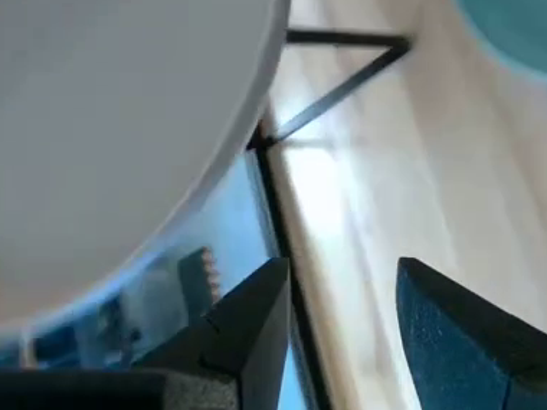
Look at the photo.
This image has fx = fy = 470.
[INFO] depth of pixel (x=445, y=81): 31.1 centimeters
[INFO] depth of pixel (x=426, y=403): 8.6 centimeters
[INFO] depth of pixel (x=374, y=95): 36.6 centimeters
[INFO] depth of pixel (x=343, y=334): 42.9 centimeters
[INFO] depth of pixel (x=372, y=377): 40.3 centimeters
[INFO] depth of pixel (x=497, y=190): 28.9 centimeters
